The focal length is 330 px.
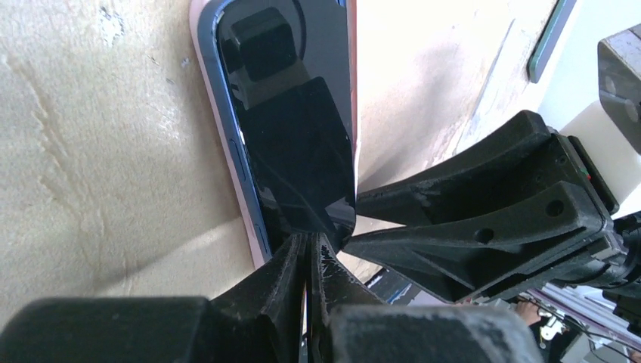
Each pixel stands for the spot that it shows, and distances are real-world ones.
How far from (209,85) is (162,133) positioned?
0.023 m

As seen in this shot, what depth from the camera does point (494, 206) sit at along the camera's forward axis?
0.197 metres

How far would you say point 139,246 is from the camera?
123mm

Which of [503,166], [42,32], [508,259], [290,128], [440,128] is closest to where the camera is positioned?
[42,32]

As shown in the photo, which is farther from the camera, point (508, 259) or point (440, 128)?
point (440, 128)

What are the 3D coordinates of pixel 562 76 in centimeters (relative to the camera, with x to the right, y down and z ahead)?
(43.9, -19.9, 59.4)

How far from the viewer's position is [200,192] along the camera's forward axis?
0.133 m

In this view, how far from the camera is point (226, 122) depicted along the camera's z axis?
0.119 metres

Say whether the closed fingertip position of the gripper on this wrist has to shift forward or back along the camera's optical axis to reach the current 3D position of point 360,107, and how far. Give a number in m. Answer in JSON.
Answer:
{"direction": "forward", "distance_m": 0.044}

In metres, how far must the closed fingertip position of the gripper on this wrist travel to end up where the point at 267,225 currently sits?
0.021

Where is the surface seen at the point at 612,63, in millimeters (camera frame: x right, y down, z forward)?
(123, -52, 138)

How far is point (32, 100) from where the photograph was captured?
0.084m

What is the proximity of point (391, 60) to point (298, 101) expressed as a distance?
88 mm

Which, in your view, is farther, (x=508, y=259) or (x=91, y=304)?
(x=508, y=259)

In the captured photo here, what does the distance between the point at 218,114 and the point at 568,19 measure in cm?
60.7

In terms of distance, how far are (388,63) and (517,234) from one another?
117mm

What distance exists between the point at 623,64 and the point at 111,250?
0.213 meters

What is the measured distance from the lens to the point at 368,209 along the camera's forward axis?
0.715 feet

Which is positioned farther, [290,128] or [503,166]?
[503,166]

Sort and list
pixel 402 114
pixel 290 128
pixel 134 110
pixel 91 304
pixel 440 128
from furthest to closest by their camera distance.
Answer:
1. pixel 440 128
2. pixel 402 114
3. pixel 290 128
4. pixel 134 110
5. pixel 91 304

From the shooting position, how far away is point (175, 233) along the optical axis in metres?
0.132

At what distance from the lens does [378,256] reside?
198 mm

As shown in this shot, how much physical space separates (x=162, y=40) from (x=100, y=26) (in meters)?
0.017

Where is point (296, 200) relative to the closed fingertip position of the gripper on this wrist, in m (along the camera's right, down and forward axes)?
(-0.006, -0.018, 0.010)

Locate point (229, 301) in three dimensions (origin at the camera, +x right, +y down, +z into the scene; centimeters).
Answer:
(-2.2, 2.7, 7.4)

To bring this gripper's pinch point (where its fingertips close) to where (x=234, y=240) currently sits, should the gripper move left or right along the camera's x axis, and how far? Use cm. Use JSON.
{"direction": "left", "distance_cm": 3.7}

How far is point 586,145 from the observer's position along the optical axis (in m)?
0.168
